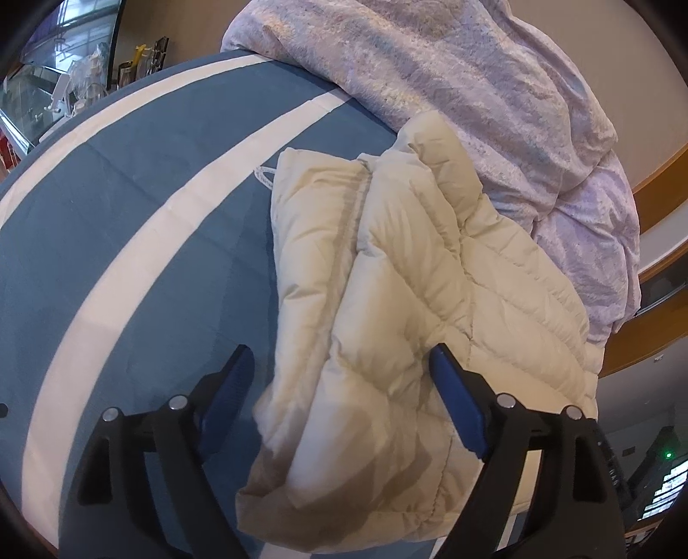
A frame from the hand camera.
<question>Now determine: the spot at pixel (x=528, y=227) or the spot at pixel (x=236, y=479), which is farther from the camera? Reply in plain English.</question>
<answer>It's the spot at pixel (x=528, y=227).</answer>
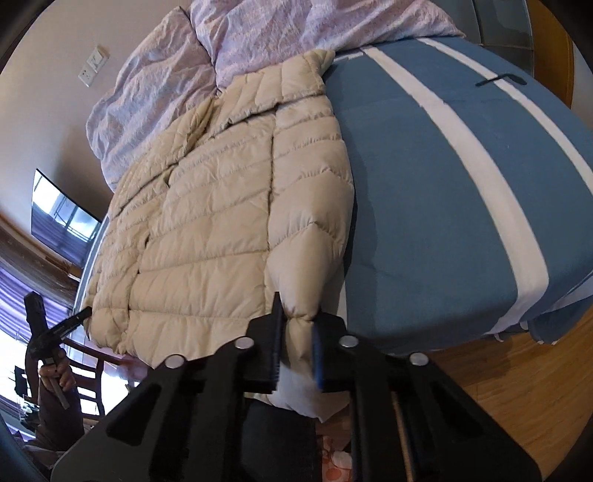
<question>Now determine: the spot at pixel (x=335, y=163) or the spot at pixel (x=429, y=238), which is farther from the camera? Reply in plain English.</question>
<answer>It's the spot at pixel (x=335, y=163).</answer>
